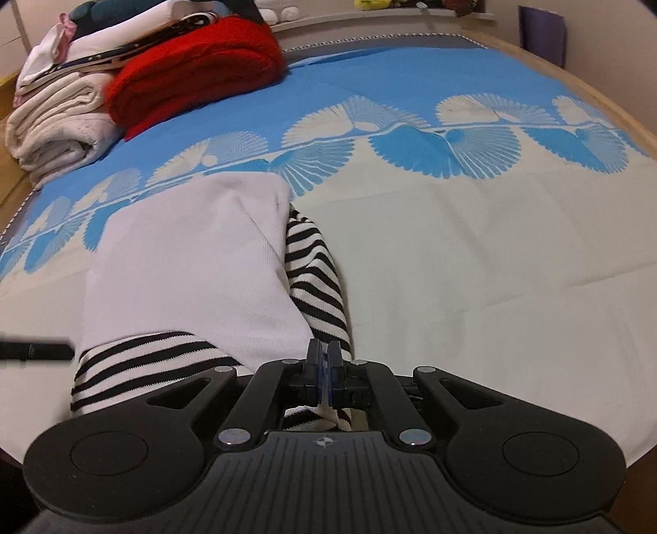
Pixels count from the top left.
Query: How far away from the viewer does the spot at <393, 245> sit, in mm?
Result: 319
Query: Please compute the straight-line distance between the spot at <564, 209> and the spot at <336, 181>. [mm]
Result: 316
Query: So how far away from us is the spot at <327, 49> in this picture, in mm?
Result: 954
Query: Depth of the spot at <564, 209> from the viewer, in mm?
Result: 303
Query: If you stretched a string from the spot at <429, 192> straight to the spot at <393, 245>, how long would it be, in mm?
Result: 101
